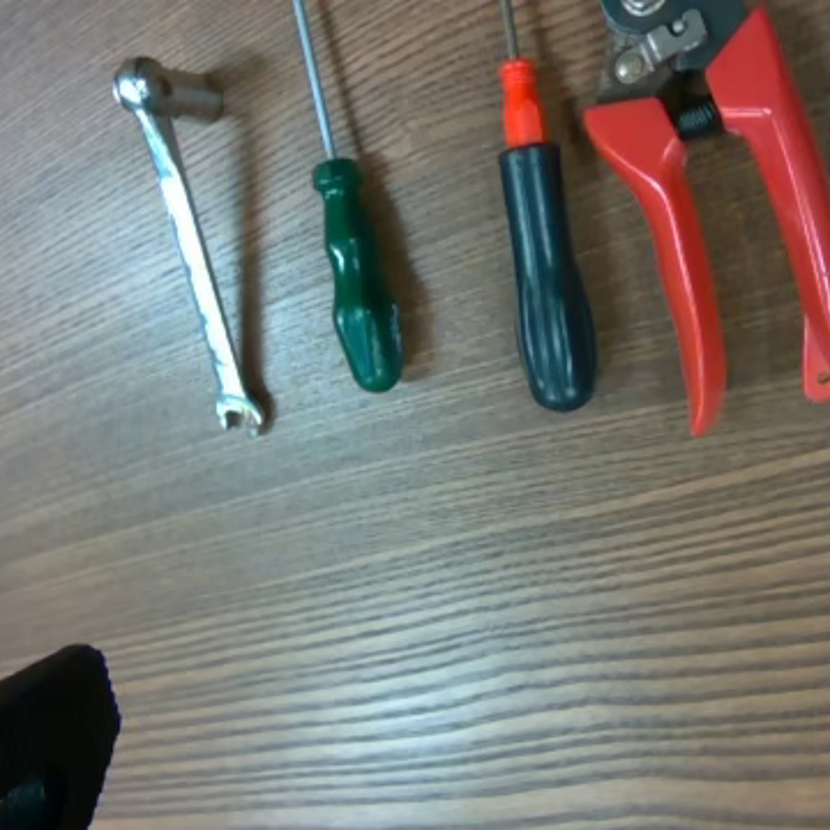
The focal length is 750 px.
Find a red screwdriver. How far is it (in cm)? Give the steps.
Position in the image: (556, 321)
Edges: (526, 61), (565, 411)
Size in pixels = sqrt((565 - 526)**2 + (411 - 61)**2) = 352 px
Real size ~ 9.8 cm
Depth = focal length * real size / size in pixels = 750 * 9.8 / 352 = 20.9 cm
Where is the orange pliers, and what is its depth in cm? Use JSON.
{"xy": [683, 42], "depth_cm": 18.7}
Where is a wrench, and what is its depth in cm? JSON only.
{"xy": [162, 93], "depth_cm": 22.7}
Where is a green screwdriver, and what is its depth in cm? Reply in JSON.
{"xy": [367, 312], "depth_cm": 23.1}
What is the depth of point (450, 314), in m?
0.241
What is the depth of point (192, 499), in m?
0.299
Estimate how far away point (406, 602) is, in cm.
27.5
